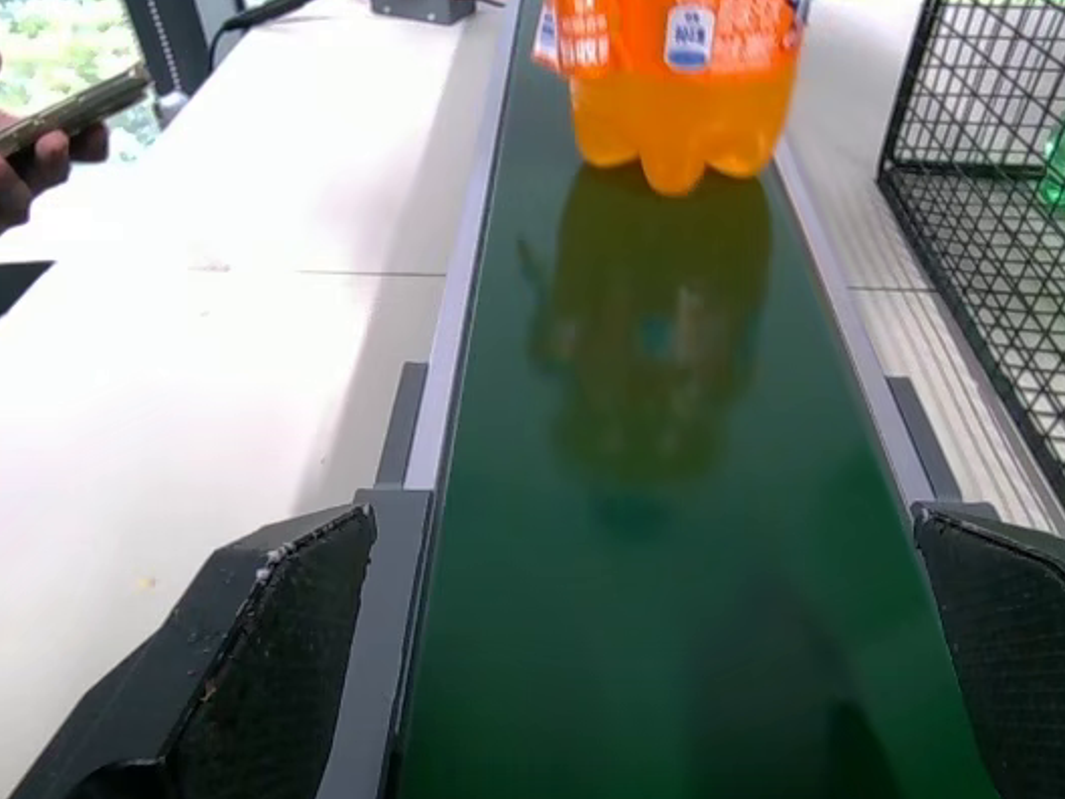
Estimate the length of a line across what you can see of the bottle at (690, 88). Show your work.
True size: about 6.1 cm
Opposite edges: (569, 88), (791, 88)
Size in the image = 791 - 569 = 222 px
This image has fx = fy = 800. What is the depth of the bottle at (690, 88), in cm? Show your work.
Depth = focal length * true size / size in the image = 800 * 6.1 / 222 = 22.0 cm
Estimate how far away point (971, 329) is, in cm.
28.9
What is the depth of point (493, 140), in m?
0.250
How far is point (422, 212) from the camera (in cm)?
34.7
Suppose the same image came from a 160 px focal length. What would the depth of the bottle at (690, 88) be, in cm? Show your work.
Depth = focal length * true size / size in the image = 160 * 6.1 / 222 = 4.4 cm
